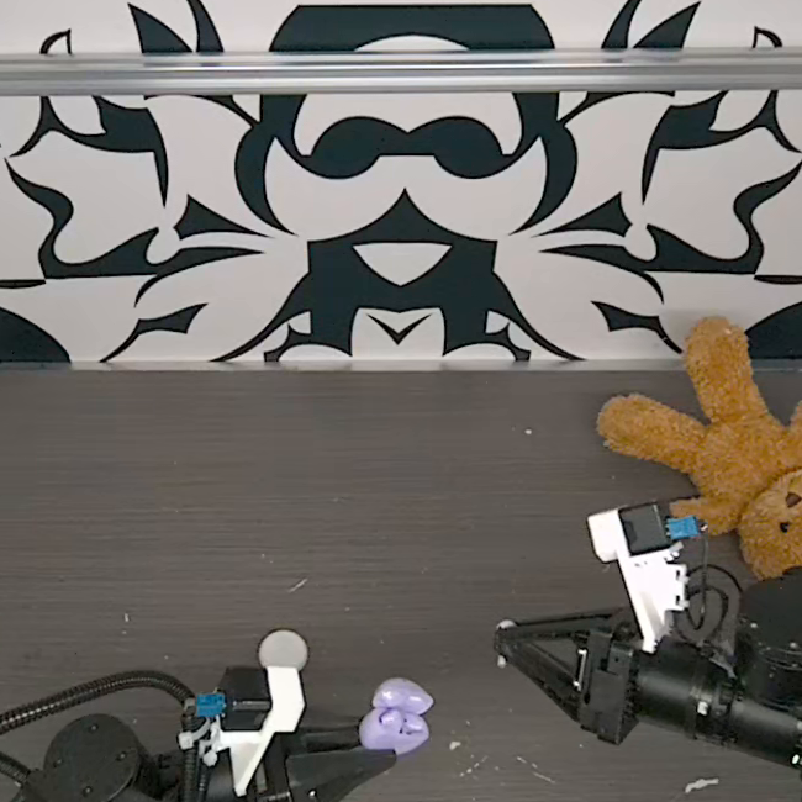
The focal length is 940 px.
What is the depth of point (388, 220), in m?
1.117
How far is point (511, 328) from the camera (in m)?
1.251
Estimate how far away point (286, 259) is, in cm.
115.4
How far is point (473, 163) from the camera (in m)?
1.057
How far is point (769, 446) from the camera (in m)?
1.043
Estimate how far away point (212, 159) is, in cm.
105.2
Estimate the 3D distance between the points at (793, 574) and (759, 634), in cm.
4.9
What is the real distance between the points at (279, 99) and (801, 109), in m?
0.564
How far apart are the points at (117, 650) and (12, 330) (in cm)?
50.1
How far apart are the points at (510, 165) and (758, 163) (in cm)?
28.5
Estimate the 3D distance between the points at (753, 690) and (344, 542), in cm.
60.0
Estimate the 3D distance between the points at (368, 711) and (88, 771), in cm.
18.5
